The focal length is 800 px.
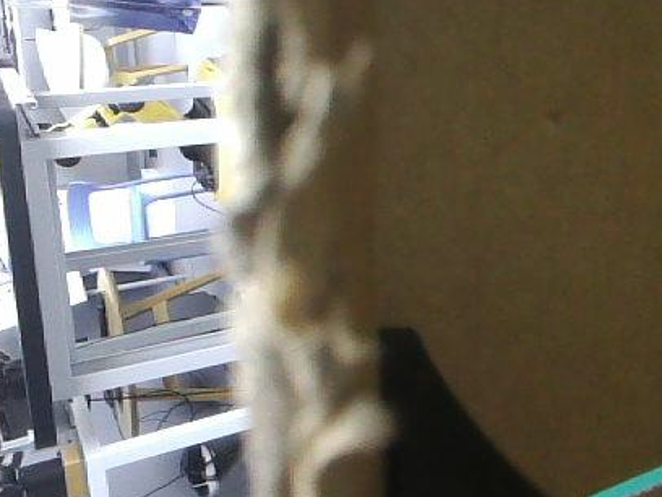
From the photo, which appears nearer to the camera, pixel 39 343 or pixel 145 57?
pixel 39 343

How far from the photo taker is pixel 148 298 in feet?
12.159

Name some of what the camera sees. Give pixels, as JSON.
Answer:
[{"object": "board", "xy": [594, 90]}]

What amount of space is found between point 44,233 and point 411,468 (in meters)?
1.860

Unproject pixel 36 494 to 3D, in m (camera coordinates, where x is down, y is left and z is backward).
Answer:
(0.580, 0.697, -2.012)

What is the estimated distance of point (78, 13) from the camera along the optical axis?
7.626ft

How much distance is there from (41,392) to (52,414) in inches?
2.83

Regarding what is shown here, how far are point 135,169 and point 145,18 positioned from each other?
1.593 metres

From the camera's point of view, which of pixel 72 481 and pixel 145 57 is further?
pixel 145 57

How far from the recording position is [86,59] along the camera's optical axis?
363.7 cm

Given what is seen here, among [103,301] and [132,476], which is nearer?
[132,476]

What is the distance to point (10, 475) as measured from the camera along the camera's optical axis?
1993 mm

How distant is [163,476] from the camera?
2.553 metres

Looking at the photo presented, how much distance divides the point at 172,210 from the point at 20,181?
2031mm

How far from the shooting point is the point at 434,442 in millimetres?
86

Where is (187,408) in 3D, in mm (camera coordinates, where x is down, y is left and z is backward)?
(667, 601, -3484)

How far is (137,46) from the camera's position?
398.5 centimetres

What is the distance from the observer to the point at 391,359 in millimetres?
105
